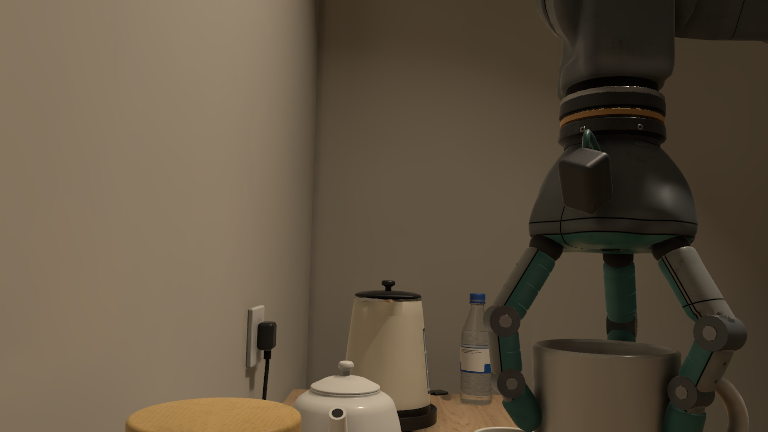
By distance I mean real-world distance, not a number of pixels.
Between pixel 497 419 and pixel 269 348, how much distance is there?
45.6cm

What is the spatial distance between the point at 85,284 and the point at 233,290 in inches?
16.22

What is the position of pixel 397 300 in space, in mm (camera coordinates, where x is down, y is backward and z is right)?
(140, -1073, 22)

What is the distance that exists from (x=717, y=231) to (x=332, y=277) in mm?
987

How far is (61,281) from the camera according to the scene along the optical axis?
15.53 inches

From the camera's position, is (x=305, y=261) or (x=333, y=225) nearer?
(x=305, y=261)

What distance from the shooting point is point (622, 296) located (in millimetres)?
409

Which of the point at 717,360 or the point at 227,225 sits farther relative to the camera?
the point at 227,225

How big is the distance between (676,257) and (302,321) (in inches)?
49.67

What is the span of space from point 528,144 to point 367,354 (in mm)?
824

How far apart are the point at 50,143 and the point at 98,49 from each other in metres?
0.091

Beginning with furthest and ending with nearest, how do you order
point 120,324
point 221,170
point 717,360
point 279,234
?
point 279,234 → point 221,170 → point 120,324 → point 717,360

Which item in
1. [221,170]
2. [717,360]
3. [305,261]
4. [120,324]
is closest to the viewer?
[717,360]

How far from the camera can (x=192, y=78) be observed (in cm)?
64.1

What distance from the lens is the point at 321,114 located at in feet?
5.492

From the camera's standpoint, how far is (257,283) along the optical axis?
0.987 metres

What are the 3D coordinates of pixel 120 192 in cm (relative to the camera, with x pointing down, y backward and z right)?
(-1.7, -47.7, -19.5)

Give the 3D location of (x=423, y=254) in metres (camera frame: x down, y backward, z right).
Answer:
(0.098, -1.645, 0.101)

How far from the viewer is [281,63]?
114.8 centimetres

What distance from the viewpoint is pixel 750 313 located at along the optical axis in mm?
1629

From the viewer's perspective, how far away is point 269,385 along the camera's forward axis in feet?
3.647

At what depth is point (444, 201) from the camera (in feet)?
5.430

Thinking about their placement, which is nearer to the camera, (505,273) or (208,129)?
(208,129)
